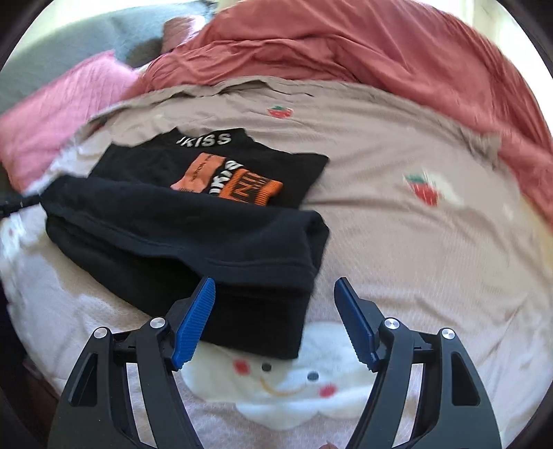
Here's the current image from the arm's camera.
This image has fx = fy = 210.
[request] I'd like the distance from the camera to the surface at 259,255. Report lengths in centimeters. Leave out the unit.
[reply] 13.7
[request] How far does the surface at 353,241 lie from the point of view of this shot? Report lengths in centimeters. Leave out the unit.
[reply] 19.2
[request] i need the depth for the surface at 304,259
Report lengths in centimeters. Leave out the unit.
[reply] 12.9
